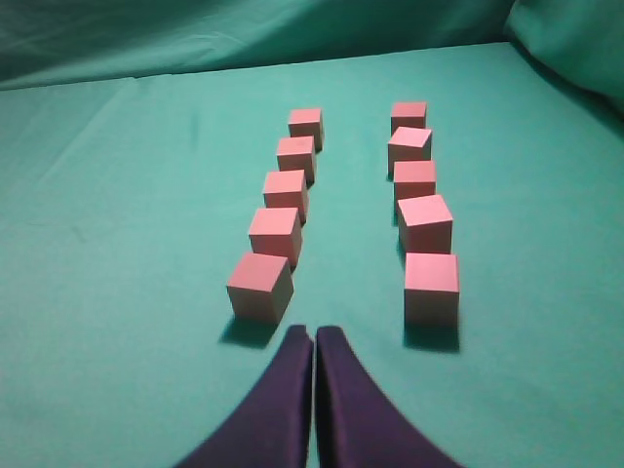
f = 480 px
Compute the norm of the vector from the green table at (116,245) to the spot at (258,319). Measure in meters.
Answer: Approximately 0.147 meters.
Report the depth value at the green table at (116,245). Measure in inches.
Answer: The depth is 14.5 inches.
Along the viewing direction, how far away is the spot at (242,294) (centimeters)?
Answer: 28.4 centimeters, roughly.
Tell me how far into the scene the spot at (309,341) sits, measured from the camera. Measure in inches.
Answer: Roughly 4.1 inches from the viewpoint.
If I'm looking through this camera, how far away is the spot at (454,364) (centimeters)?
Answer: Roughly 25.3 centimeters.
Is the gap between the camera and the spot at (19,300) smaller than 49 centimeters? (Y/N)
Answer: Y
